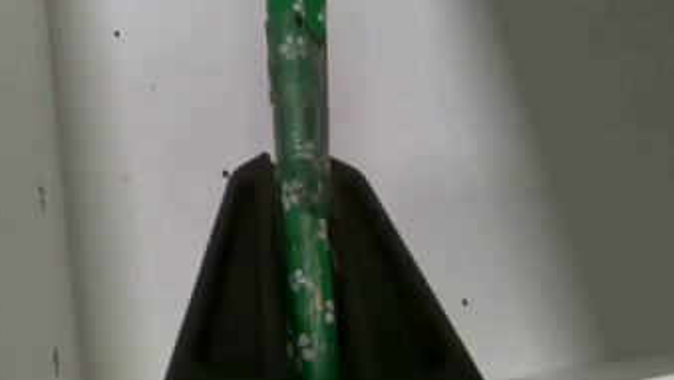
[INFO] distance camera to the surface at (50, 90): 0.30 metres
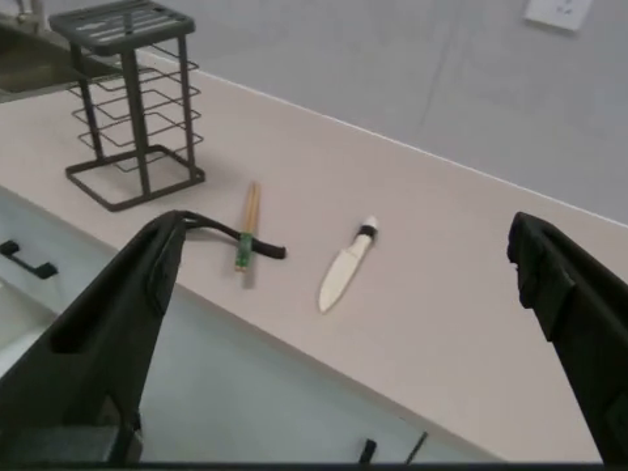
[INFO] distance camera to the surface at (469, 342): 0.46 metres
